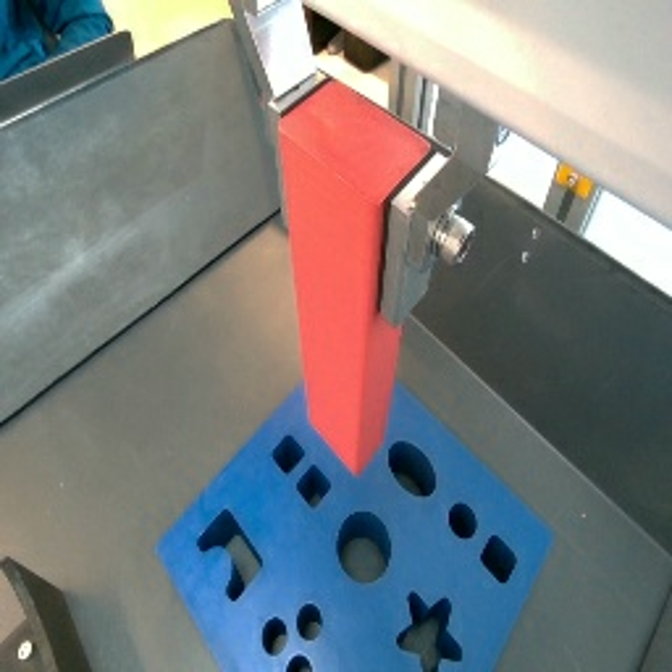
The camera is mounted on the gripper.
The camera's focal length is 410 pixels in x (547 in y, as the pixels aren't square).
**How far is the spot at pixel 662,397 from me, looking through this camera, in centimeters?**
32.7 cm, roughly.

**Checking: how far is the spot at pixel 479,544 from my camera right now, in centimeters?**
32.1 cm or so.

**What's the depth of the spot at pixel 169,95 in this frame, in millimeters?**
It's roughly 534 mm from the lens.

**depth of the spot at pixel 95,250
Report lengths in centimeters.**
It's about 48.6 cm away.

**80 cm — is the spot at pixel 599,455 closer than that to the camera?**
Yes

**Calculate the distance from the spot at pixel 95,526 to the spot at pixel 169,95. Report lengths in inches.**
Straight line: 15.8 in.

